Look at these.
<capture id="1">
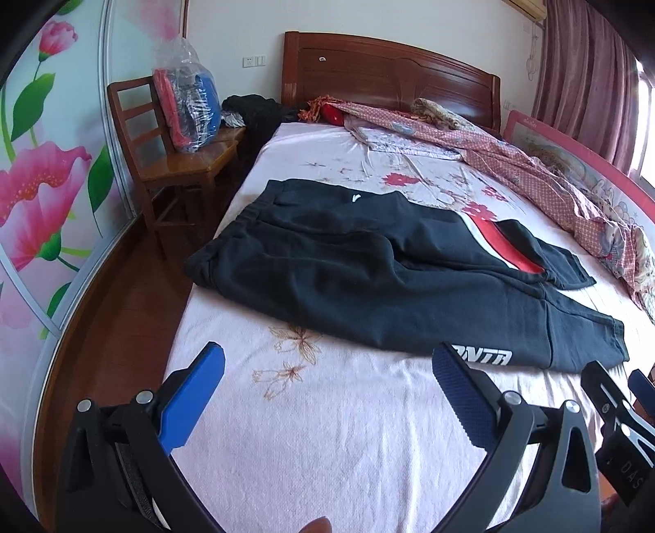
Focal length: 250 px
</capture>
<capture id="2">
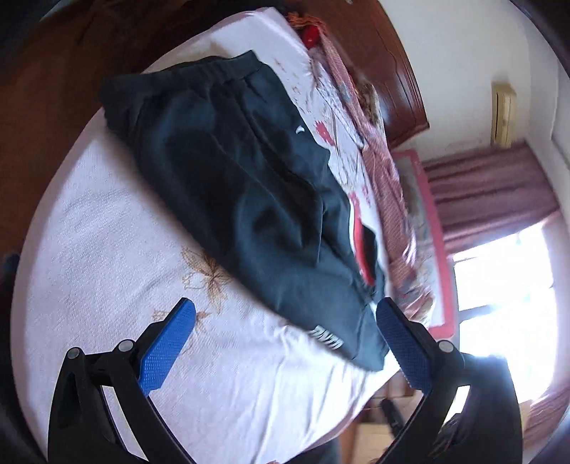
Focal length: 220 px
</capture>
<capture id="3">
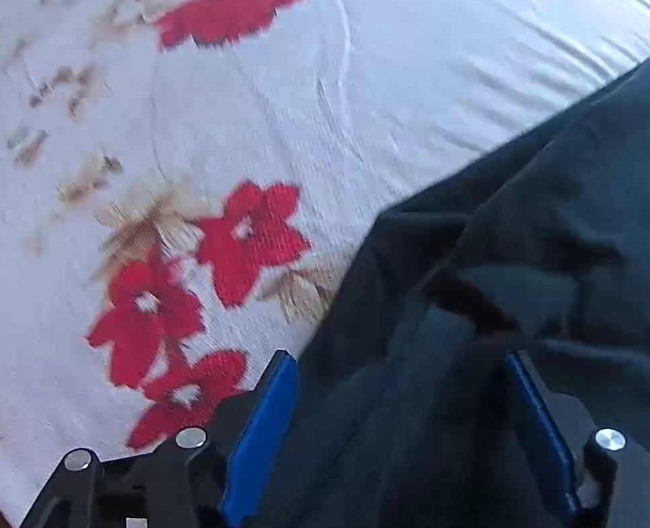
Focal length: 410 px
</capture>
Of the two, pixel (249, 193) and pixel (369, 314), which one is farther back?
pixel (249, 193)
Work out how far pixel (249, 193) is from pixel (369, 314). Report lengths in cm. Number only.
8.5
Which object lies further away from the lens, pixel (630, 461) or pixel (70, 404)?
pixel (70, 404)
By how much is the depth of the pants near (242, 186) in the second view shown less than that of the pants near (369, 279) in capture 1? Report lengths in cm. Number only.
11.8
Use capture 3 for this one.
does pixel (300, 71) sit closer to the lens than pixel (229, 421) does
no
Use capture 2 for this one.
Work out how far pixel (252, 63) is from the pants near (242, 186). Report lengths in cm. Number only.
21.7
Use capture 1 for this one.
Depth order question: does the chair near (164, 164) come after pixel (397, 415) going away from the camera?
yes
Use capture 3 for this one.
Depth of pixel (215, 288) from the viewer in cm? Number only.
17.2
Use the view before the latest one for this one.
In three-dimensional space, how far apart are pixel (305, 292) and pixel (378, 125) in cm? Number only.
132.3
